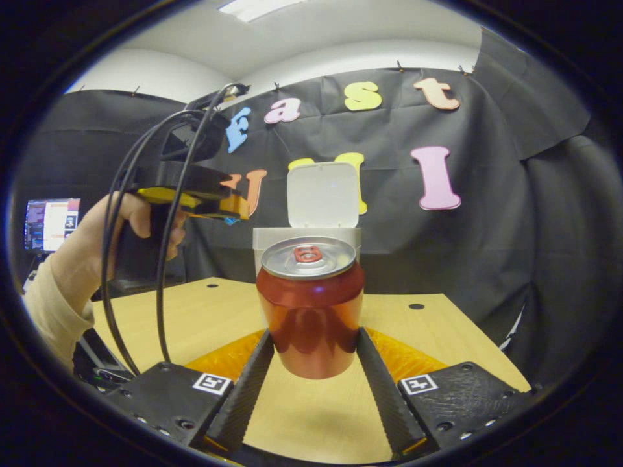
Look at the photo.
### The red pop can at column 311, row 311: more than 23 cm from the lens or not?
no

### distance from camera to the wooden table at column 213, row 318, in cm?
The depth is 51.9 cm.

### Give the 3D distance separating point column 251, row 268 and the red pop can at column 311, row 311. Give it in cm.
Close to 91.7 cm.

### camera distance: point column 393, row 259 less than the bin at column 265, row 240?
no

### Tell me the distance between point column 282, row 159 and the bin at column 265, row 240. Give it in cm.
I get 71.4 cm.

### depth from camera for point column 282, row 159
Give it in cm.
94.4 cm.

